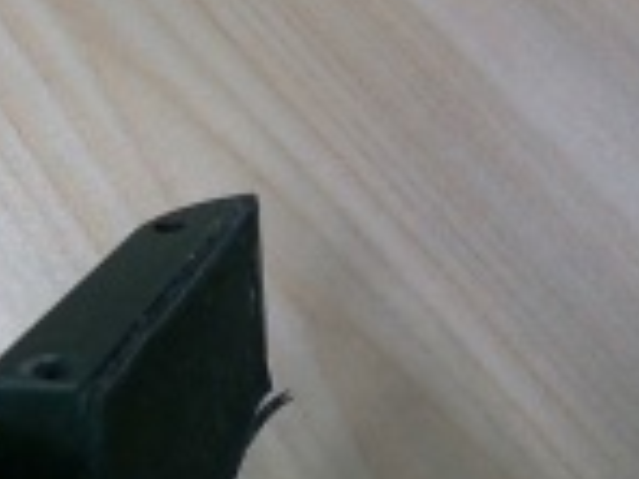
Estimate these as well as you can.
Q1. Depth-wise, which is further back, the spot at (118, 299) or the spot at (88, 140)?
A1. the spot at (88, 140)

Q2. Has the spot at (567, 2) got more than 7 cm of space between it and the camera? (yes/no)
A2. yes

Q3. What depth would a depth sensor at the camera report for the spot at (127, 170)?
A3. about 13.4 cm

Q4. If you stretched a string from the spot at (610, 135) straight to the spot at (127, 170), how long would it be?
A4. about 6.6 cm

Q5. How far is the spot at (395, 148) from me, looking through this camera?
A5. about 12.8 cm

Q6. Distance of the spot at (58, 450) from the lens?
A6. about 6.7 cm

